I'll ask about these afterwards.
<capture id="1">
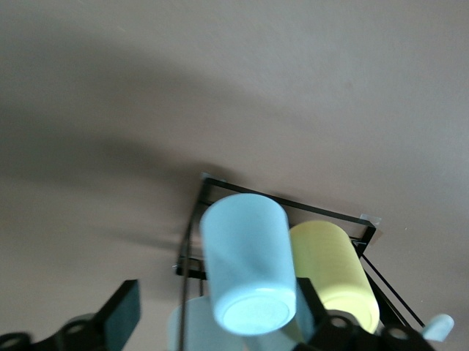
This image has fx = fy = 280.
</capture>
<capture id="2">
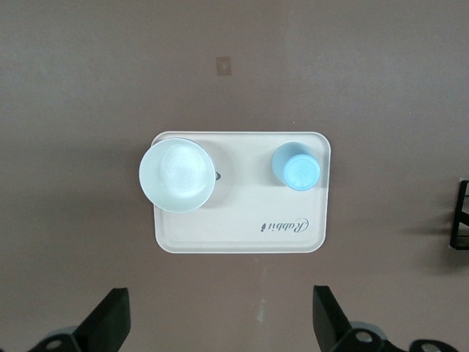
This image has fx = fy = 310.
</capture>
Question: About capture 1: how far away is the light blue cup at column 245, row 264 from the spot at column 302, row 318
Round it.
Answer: Approx. 6 cm

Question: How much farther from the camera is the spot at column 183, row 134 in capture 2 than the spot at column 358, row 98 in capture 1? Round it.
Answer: 23 cm

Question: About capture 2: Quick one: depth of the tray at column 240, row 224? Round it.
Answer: Approx. 57 cm

